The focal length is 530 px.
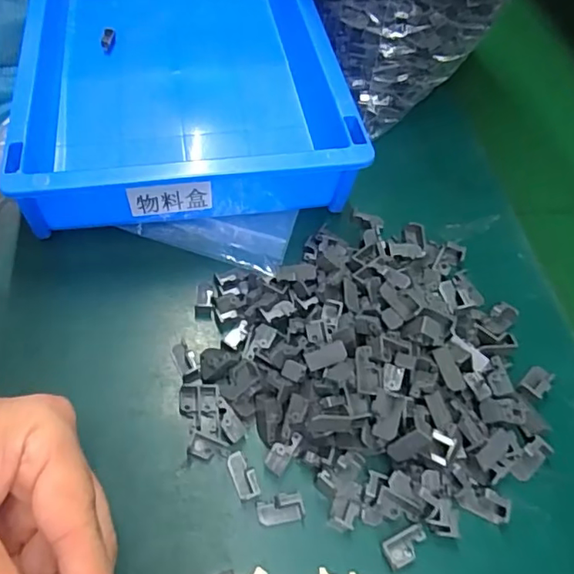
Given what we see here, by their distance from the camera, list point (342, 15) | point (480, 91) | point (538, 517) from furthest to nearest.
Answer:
point (480, 91) → point (342, 15) → point (538, 517)

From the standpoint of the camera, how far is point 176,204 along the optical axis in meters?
0.314

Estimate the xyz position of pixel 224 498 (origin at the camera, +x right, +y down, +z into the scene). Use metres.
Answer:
(-0.033, 0.100, 0.272)

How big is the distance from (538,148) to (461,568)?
299 mm

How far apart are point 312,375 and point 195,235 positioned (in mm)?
115

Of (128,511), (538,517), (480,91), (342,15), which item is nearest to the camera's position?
(128,511)

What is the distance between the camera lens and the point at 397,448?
274 mm

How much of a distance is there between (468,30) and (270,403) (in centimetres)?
29.1

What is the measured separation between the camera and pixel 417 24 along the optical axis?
13.99 inches

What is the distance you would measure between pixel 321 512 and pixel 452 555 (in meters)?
0.060

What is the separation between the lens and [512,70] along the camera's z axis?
1.575ft

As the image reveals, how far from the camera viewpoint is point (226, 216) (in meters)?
0.337

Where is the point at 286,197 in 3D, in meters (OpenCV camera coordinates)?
(-0.002, -0.060, 0.344)

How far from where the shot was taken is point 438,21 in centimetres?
35.7

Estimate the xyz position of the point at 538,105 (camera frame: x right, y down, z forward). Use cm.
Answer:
(20.9, -15.7, 46.5)

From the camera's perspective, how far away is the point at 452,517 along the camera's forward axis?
0.273 meters

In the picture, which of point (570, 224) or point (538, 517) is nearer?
point (538, 517)

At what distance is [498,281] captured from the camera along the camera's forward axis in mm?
351

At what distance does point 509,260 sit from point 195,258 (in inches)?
7.80

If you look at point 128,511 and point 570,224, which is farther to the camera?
point 570,224

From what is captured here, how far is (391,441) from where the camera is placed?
27.3 cm

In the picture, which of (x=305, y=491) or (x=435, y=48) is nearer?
(x=305, y=491)

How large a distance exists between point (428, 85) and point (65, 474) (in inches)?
13.84
